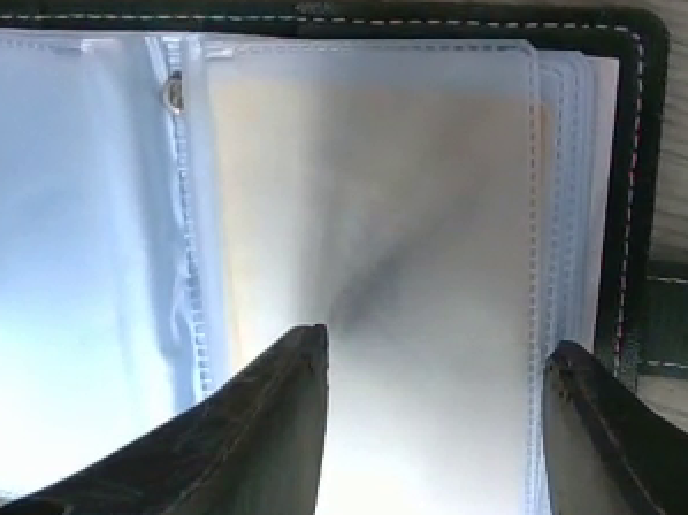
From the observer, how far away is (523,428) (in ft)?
0.516

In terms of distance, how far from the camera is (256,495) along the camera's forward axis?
9.8cm

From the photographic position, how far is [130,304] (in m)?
0.170

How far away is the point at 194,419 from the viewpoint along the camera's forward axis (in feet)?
0.351

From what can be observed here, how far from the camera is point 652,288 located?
144 millimetres

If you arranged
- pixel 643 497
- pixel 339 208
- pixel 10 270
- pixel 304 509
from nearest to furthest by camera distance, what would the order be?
pixel 643 497 < pixel 304 509 < pixel 339 208 < pixel 10 270

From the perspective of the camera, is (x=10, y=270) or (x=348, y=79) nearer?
(x=348, y=79)

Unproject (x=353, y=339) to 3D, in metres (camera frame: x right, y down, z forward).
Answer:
(0.002, 0.014, 0.159)

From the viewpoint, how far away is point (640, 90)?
0.133m

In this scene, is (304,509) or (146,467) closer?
(146,467)

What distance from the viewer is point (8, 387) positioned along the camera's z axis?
187 mm

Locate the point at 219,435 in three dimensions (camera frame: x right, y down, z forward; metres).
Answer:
(-0.013, 0.020, 0.101)

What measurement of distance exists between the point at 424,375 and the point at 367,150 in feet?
0.135

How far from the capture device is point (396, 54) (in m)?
0.140

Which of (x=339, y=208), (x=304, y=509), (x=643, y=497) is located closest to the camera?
(x=643, y=497)

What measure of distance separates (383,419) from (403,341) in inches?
0.66

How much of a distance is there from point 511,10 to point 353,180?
37mm

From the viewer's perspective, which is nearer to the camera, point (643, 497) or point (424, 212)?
point (643, 497)

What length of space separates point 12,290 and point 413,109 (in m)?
0.086

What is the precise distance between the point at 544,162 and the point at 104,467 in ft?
0.262

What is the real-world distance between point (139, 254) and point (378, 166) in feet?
0.157

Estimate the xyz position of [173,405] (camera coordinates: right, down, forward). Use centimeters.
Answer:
(-3.2, 2.8, 17.7)

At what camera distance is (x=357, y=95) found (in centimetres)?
14.3
